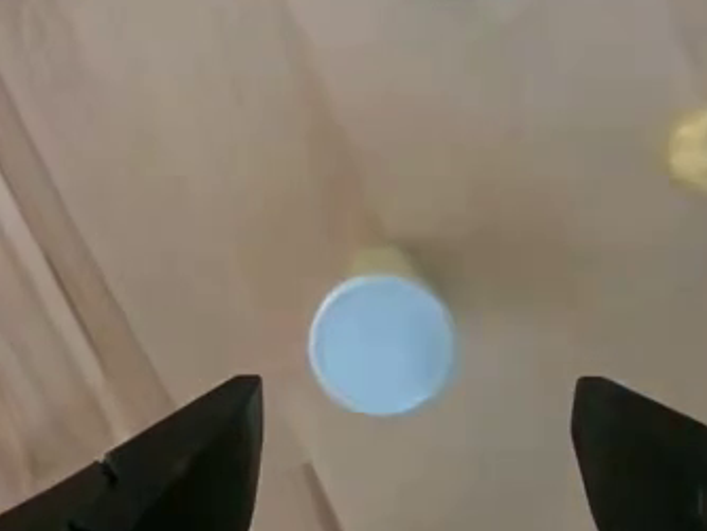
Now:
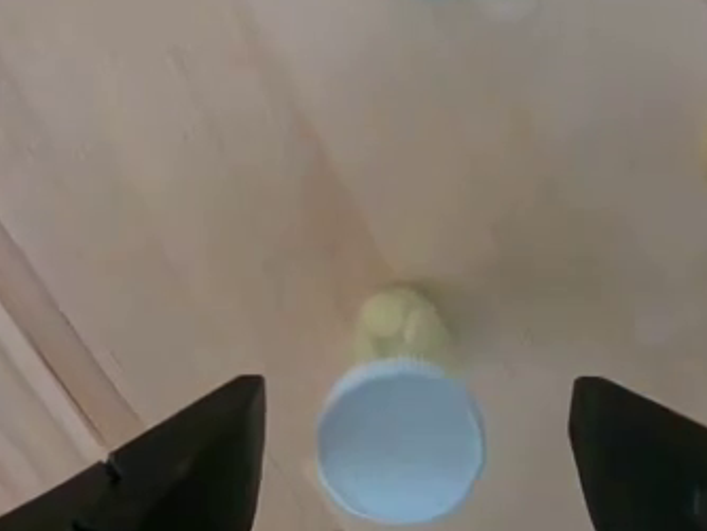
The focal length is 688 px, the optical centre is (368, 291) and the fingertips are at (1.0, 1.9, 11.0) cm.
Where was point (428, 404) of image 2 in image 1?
[409, 311]
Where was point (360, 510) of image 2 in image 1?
[343, 394]
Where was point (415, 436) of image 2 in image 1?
[397, 337]
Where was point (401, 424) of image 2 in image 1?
[386, 325]
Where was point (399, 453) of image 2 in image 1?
[381, 350]
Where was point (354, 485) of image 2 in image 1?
[340, 373]
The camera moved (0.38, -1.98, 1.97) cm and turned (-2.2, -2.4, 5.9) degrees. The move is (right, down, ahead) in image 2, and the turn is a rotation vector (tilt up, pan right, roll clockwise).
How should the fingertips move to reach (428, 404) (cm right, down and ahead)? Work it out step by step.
Match in image 1: (409, 311)
Lens distortion: small
Without the rotation = (409, 311) rotated by (2.2, 2.4, -5.9) degrees = (438, 279)
Parallax in y = 279 - 404 = -125 px
Pixels from centre = 279 - 291 = -12 px
Depth = (focal length * move down - pixels from centre * move ahead) / parallax = (688 * (-1.98) - (-12) * 1.97) / (-125) = (-1362.24 - (-23.64)) / (-125) = -1338.6 / (-125) = 10.7 cm
Right of the camera = (x - centre x) * depth / focal length = (428 - 368) * 10.7 / 688 = 0.9 cm
Down from the camera = (y - centre y) * depth / focal length = (404 - 291) * 10.7 / 688 = 1.8 cm
Offset = (right, down, depth) - fingertips = (0.9, 1.8, 10.7) - (1.0, 1.9, 11.0) = (-0.1, -0.1, -0.3) cm
Between the fingers? yes
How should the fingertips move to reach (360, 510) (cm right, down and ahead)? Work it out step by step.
Match in image 1: (343, 394)
Lens distortion: small
Without the rotation = (343, 394) rotated by (2.2, 2.4, -5.9) degrees = (381, 368)
Parallax in y = 368 - 510 = -142 px
Pixels from centre = 368 - 291 = 77 px
Depth = (focal length * move down - pixels from centre * move ahead) / parallax = (688 * (-1.98) - 77 * 1.97) / (-142) = (-1362.24 - 151.69) / (-142) = -1513.93 / (-142) = 10.7 cm
Right of the camera = (x - centre x) * depth / focal length = (360 - 368) * 10.7 / 688 = -0.1 cm
Down from the camera = (y - centre y) * depth / focal length = (510 - 291) * 10.7 / 688 = 3.4 cm
Offset = (right, down, depth) - fingertips = (-0.1, 3.4, 10.7) - (1.0, 1.9, 11.0) = (-1.1, 1.5, -0.3) cm
Between the fingers? maybe
